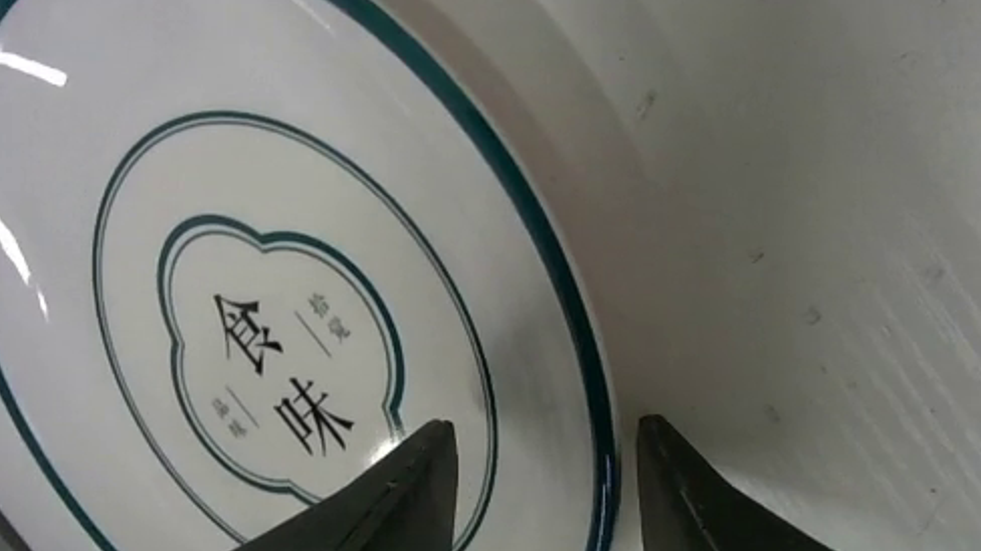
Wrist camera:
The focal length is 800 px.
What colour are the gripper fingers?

Black or dark grey

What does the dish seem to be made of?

Glazed ceramic or similar

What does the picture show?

A round white dish with teal lines and Chinese characters sits on a scuffed pale surface, with two dark gripper fingers at its rim.

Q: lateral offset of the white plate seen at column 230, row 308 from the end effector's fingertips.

left 7.2 cm

